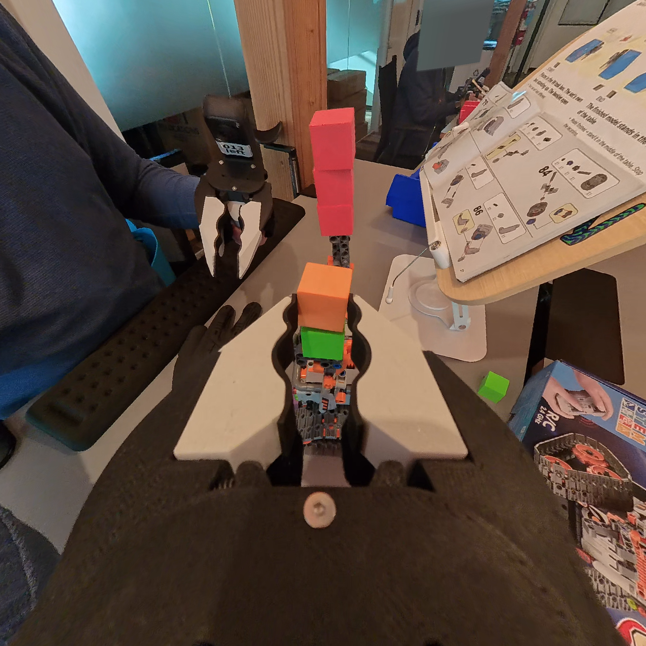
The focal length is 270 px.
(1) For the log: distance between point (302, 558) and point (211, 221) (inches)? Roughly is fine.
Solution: 14 inches
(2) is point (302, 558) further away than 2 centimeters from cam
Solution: Yep
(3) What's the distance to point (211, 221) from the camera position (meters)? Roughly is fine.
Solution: 0.33 meters
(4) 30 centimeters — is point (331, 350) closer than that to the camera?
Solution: Yep
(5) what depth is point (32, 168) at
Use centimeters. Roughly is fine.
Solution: 30 centimeters
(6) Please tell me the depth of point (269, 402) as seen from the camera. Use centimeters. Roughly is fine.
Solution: 7 centimeters
